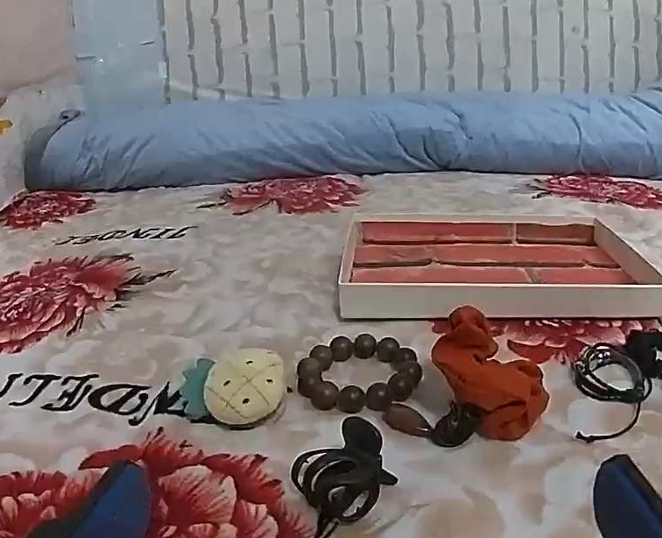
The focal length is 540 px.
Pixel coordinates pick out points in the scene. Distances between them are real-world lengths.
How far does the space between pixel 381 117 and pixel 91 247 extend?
63.0 centimetres

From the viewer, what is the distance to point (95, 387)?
409mm

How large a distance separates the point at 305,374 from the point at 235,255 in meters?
0.315

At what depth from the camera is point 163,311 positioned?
0.540m

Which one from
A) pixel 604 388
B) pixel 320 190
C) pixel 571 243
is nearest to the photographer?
pixel 604 388

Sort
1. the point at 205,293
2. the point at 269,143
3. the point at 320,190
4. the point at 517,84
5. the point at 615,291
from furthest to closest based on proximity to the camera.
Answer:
the point at 517,84, the point at 269,143, the point at 320,190, the point at 205,293, the point at 615,291

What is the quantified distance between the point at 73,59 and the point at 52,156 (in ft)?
1.318

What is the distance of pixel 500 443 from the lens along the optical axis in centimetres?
32.2

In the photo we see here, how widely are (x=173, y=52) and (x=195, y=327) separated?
1226 millimetres

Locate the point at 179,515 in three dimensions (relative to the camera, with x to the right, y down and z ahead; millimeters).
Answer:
(-87, 136, 273)

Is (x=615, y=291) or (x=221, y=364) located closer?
(x=221, y=364)

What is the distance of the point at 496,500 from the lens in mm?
271

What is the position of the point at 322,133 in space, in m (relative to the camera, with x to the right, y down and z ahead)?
(-0.019, -0.279, 1.092)

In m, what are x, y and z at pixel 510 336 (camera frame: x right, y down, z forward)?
(0.159, 0.058, 0.458)

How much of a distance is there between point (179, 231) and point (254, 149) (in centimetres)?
35.1

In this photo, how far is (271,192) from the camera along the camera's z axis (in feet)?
3.267

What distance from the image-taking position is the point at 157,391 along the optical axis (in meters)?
0.400

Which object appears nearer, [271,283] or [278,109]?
[271,283]

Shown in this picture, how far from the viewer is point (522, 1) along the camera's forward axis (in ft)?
4.327

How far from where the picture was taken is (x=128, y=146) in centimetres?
113.0

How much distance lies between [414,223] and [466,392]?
15.93 inches

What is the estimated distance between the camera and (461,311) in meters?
0.347

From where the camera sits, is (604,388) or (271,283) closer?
(604,388)
